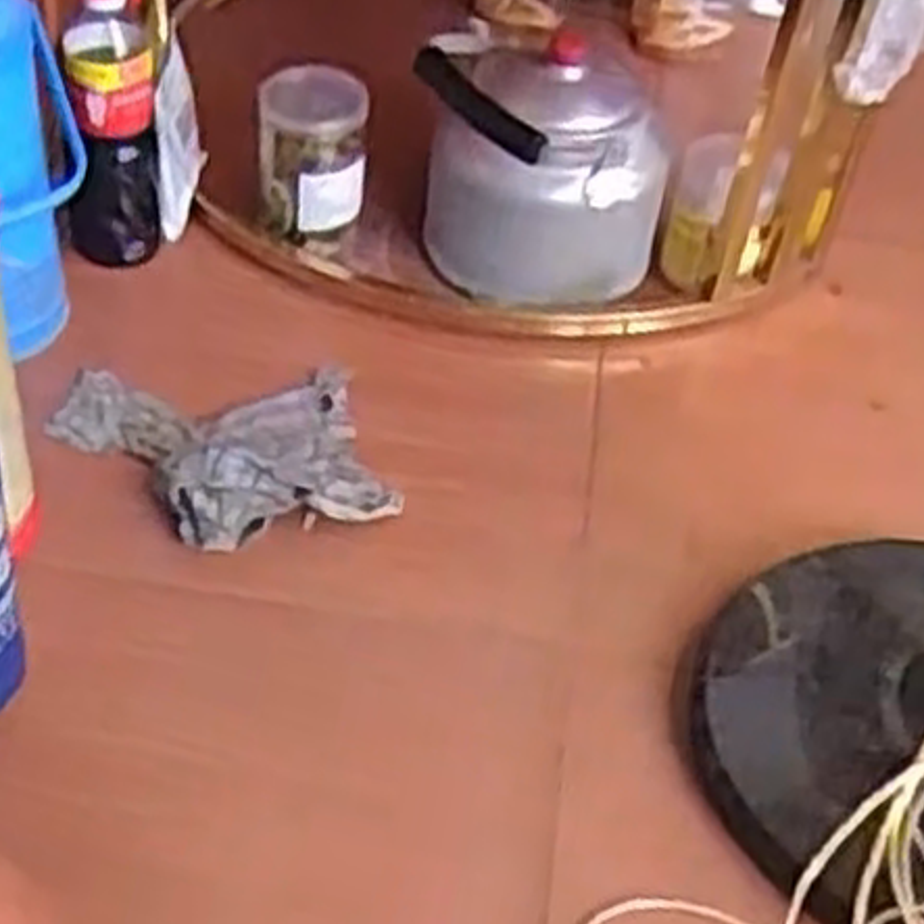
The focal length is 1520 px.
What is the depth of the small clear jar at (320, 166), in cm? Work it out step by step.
Endpoints: (312, 64), (312, 243)
True size ≈ 15.9 cm
Apparent size = 243 − 64 = 179 px
Depth = focal length × true size / apparent size = 1520 × 15.9 / 179 = 135.0 cm
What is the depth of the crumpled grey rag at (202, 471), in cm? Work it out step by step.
Endpoints: (46, 433), (354, 435)
True size ≈ 24.7 cm
Apparent size = √((354 − 46)² + (435 − 433)²) = 308 px
Depth = focal length × true size / apparent size = 1520 × 24.7 / 308 = 121.9 cm
